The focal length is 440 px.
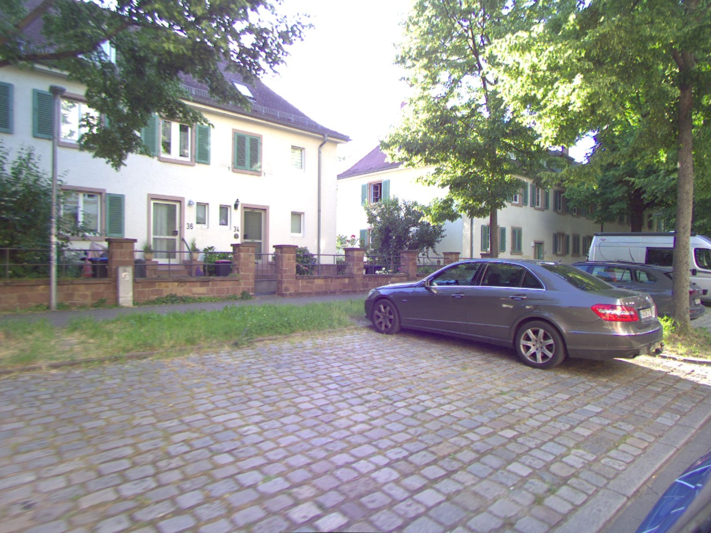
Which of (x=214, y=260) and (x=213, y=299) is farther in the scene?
(x=214, y=260)

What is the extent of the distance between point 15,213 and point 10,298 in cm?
196

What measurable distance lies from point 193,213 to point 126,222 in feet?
7.54

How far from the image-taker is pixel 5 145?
39.1 feet

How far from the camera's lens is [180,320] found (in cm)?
796

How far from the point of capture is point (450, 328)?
23.9ft

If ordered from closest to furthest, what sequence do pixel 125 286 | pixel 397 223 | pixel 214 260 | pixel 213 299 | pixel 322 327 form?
pixel 322 327, pixel 125 286, pixel 213 299, pixel 214 260, pixel 397 223

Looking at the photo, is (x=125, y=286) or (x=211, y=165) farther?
(x=211, y=165)

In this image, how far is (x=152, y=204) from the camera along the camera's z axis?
14.8 meters

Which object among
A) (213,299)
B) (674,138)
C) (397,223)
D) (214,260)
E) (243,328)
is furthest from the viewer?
(397,223)

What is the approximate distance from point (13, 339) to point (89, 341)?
3.17ft

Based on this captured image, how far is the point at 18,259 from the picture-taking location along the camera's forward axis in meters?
9.87

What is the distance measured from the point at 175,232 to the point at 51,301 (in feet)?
20.8

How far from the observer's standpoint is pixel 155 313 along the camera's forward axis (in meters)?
8.33

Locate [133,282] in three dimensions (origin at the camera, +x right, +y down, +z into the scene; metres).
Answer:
(-5.47, 0.39, 10.64)

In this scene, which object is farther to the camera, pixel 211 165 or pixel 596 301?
pixel 211 165

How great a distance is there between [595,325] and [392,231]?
16.2 meters

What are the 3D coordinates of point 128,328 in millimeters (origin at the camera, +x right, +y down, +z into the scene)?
(-3564, 934, 6767)

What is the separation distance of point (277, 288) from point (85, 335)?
7242 mm

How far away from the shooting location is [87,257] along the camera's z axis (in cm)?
1160

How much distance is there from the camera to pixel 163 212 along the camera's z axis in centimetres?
1519

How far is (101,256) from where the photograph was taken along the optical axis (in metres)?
10.8

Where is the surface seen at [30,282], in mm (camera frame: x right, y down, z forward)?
(-6939, 325, 9125)
